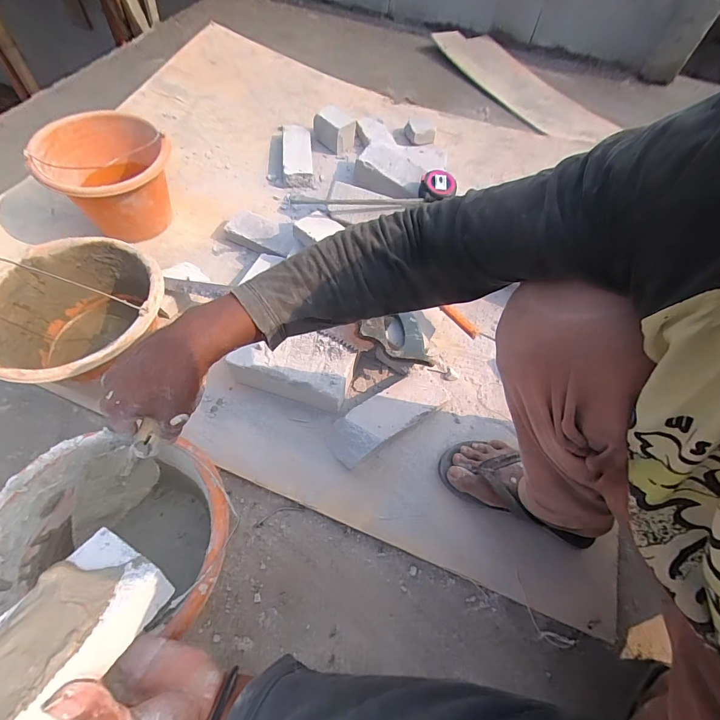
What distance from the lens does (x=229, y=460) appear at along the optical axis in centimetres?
59.5

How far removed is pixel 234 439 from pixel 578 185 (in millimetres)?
572

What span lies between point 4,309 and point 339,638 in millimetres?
683

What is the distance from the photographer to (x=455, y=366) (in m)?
0.71

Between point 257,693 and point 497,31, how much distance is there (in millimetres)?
2619

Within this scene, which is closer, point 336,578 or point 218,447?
point 336,578

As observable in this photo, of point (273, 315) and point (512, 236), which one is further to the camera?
point (273, 315)

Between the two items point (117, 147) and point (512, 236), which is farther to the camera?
point (117, 147)

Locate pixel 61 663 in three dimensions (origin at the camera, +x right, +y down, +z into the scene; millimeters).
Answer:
(-186, 189, 229)

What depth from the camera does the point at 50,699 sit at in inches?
8.82

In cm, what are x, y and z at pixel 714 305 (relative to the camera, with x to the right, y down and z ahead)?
(17.0, -2.6, 17.6)

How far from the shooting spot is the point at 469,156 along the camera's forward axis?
1.10 m

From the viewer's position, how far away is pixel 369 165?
0.78m

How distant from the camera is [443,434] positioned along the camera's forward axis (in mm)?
637

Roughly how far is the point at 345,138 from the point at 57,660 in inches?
46.68

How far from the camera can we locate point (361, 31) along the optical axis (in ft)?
5.95

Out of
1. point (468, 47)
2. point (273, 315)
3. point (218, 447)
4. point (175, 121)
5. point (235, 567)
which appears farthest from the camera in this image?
point (468, 47)

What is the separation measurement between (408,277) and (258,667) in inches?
20.19

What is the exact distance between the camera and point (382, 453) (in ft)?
2.01

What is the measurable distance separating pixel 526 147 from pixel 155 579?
4.594ft

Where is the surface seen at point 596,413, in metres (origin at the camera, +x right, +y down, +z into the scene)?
(0.167, 0.038, 0.261)

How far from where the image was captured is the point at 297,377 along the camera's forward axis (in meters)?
0.60

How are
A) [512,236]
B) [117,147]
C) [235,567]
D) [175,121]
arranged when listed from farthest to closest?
1. [175,121]
2. [117,147]
3. [235,567]
4. [512,236]
